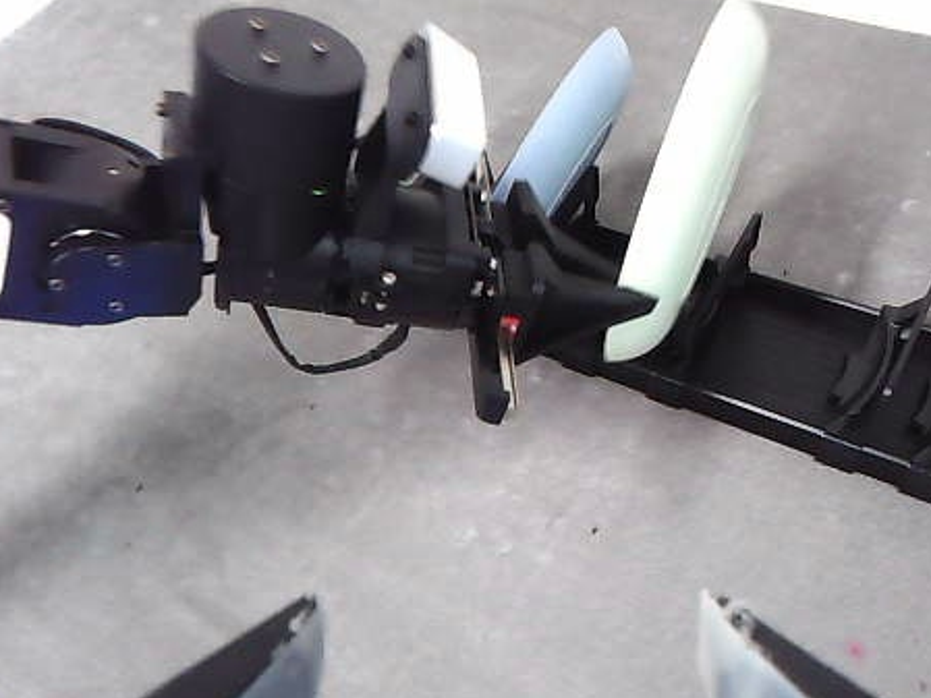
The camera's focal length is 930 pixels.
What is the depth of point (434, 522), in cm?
57.5
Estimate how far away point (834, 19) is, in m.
0.79
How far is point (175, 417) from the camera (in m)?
0.64
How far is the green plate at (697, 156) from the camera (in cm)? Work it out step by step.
Physical size ≈ 17.7 cm
Edges: (633, 357), (750, 5)
Size in the image = √((750 − 633)² + (357 − 5)²) = 371 px
Distance from the camera = focal length × physical size / size in the image = 930 × 17.7 / 371 = 44.4 cm
